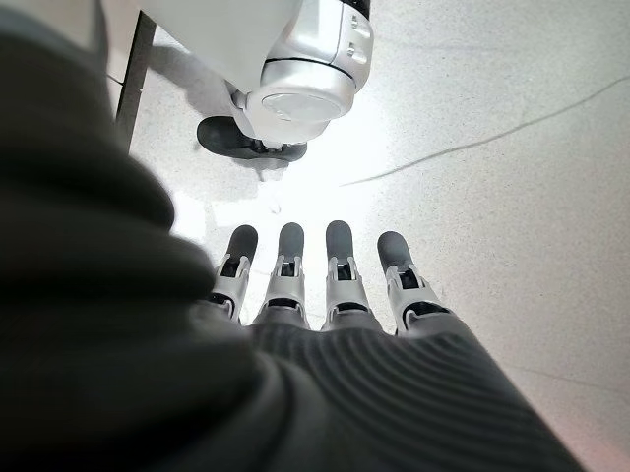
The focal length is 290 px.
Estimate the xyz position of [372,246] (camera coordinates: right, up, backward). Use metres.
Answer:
(0.142, -0.014, -0.500)

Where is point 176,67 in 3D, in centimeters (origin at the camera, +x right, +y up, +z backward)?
(-18.4, 27.9, -47.8)

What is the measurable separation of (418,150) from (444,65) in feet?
0.474

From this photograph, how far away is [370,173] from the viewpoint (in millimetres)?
491

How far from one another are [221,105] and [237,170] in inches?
4.23

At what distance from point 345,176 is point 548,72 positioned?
386 millimetres

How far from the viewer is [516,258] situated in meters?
0.496

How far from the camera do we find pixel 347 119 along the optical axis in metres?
0.487

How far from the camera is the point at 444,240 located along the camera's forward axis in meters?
0.495

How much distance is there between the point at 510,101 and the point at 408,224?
26.5 cm

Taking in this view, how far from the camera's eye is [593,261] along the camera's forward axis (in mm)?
506

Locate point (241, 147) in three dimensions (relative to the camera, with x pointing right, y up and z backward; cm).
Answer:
(-7.5, 14.1, -45.6)

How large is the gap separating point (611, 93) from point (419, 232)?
0.423 meters

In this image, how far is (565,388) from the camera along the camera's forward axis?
1.691 ft

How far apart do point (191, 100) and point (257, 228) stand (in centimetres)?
23.7

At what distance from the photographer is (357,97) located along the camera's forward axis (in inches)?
19.08

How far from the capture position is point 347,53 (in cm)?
21.0

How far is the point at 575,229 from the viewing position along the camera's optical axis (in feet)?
1.639
